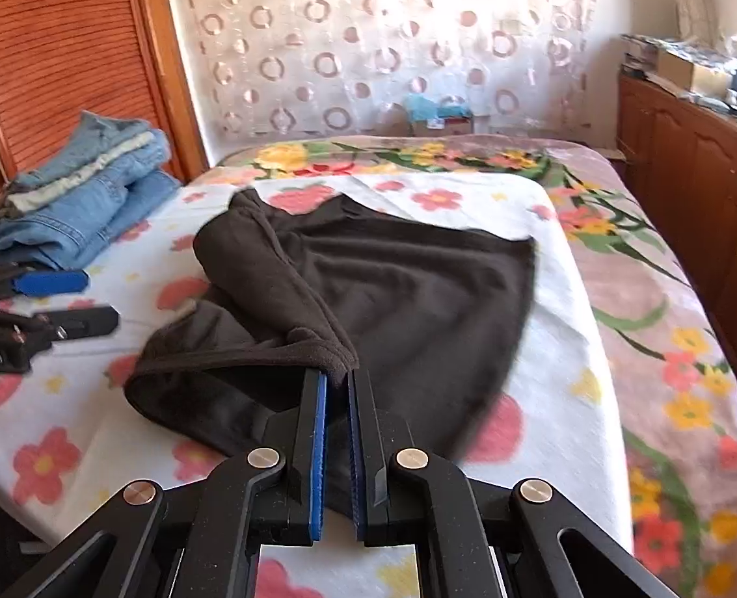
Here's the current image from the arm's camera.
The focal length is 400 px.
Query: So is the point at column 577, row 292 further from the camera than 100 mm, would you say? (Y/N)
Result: Y
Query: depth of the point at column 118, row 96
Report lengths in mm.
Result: 1043 mm
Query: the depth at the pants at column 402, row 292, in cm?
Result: 28.9 cm
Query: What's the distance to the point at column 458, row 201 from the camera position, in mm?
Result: 426 mm
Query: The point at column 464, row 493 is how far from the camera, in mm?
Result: 69 mm
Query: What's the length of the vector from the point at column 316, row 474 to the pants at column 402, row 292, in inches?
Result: 8.5 in
